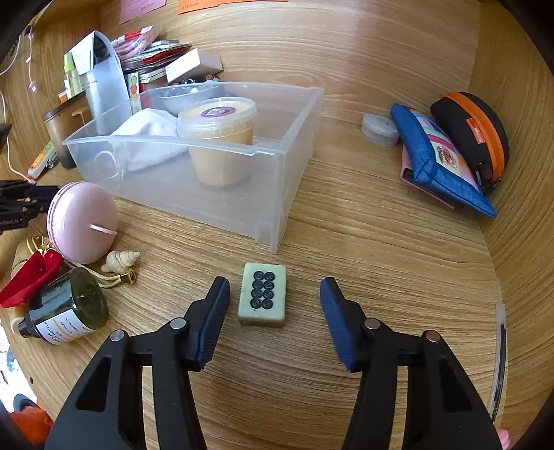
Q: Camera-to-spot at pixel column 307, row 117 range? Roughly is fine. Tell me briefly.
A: It's roughly 0.12 meters from the lens.
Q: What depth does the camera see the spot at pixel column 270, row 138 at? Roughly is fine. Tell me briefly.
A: Roughly 0.25 meters from the viewpoint.
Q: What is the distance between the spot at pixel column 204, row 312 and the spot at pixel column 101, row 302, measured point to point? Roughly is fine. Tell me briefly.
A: 0.09 meters or so.
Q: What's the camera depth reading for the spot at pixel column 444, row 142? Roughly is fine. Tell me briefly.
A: Somewhere near 0.17 meters.
